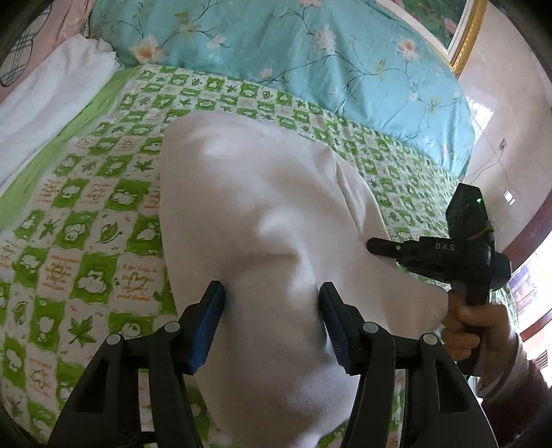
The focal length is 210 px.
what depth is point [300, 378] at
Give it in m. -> around 0.086 m
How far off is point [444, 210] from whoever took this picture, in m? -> around 0.447 m
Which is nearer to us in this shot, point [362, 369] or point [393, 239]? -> point [362, 369]
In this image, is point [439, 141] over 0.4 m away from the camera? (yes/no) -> yes
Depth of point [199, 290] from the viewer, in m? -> around 0.123 m
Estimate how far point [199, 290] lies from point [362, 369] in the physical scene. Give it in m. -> around 0.101 m
